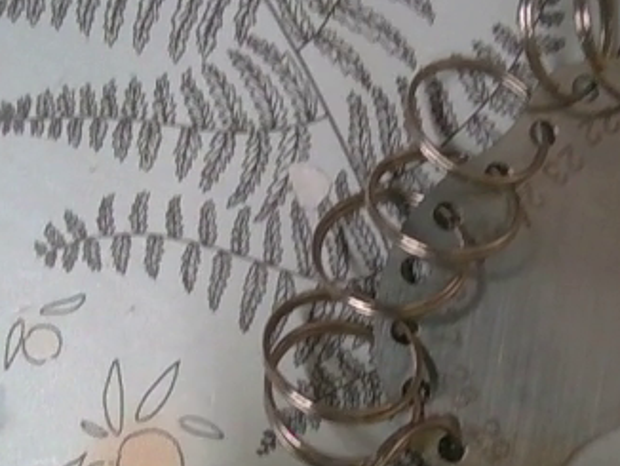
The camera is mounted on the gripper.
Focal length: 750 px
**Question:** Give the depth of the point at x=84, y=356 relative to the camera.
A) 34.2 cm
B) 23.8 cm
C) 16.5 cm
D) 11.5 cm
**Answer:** D

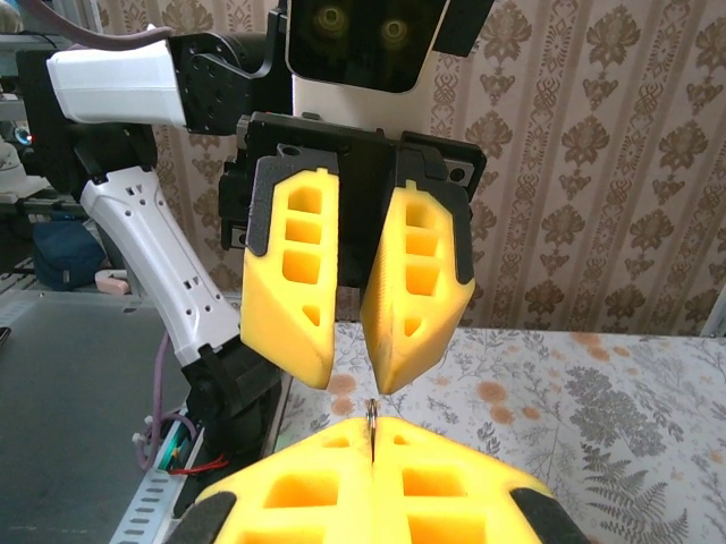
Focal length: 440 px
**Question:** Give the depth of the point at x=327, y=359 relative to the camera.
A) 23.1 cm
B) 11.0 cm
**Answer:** B

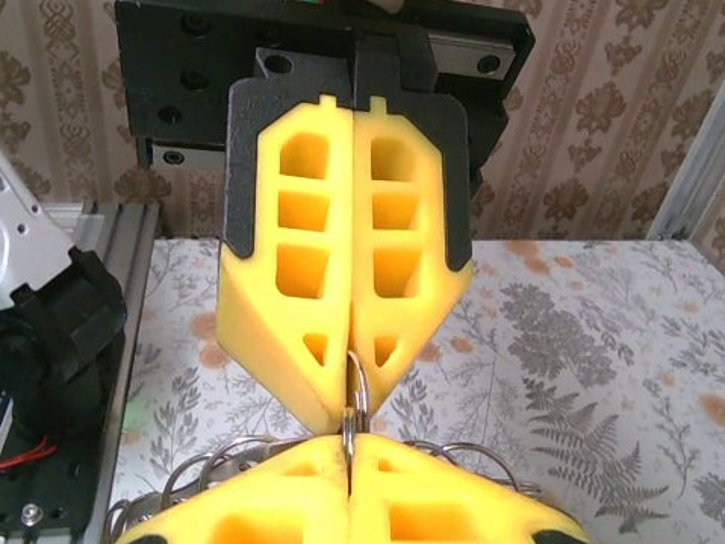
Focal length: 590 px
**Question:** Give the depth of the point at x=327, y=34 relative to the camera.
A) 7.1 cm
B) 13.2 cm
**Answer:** B

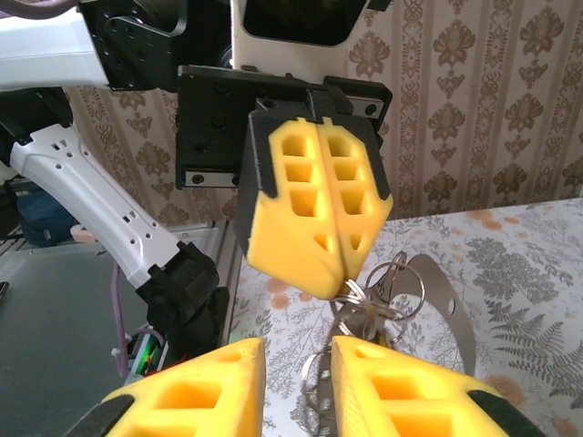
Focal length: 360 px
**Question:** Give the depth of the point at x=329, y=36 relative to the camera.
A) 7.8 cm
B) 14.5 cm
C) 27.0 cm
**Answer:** B

